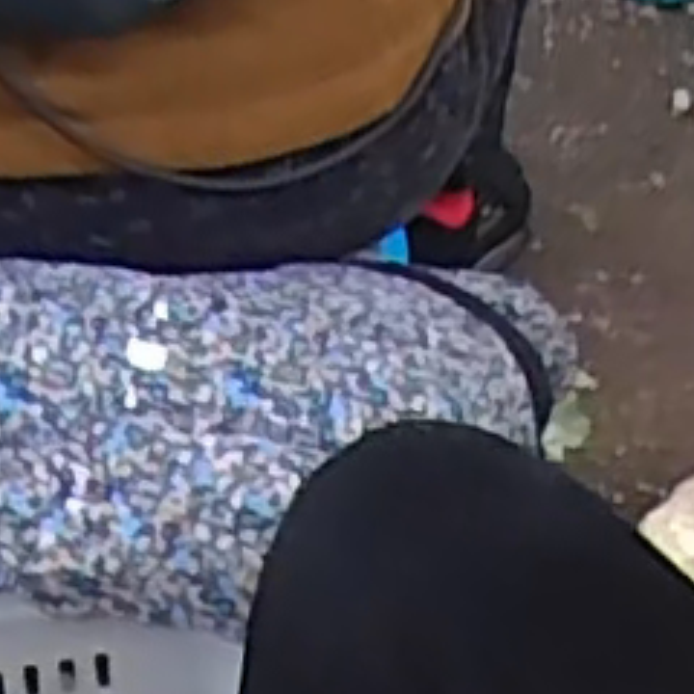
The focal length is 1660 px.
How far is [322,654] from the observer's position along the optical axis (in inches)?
18.96

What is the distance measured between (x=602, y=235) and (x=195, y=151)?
0.79 m

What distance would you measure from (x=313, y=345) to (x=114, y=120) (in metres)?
0.12

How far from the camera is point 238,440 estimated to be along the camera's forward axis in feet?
2.10

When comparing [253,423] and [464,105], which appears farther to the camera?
[464,105]

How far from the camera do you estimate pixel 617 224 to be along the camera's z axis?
4.811ft

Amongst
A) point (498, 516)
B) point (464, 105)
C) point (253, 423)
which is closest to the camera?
point (498, 516)

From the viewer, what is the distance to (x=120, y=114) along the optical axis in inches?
26.79

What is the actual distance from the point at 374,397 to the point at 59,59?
184mm

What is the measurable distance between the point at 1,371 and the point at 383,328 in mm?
160

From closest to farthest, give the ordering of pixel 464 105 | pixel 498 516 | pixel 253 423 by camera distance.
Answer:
pixel 498 516, pixel 253 423, pixel 464 105

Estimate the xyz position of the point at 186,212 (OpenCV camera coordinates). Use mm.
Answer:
(-70, -59, 724)

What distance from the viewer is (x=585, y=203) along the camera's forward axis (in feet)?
4.87

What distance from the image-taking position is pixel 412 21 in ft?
2.40

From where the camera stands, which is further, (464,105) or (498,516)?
(464,105)

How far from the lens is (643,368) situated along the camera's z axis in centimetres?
128.5

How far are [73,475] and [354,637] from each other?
193 millimetres

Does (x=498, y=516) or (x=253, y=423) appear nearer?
(x=498, y=516)

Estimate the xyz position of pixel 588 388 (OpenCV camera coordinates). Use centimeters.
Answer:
(18.1, 3.1, 125.2)

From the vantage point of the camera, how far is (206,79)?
671 millimetres

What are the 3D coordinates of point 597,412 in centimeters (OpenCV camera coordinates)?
(18.5, 4.8, 124.1)

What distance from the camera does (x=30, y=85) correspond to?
2.191ft

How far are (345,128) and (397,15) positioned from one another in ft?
0.18
